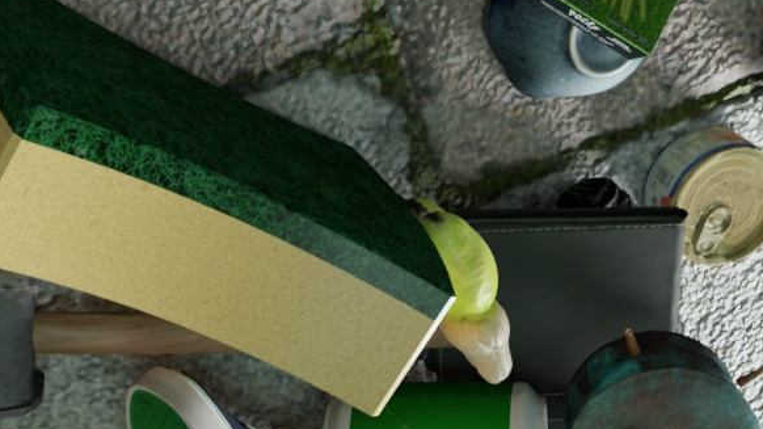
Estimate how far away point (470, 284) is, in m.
0.684
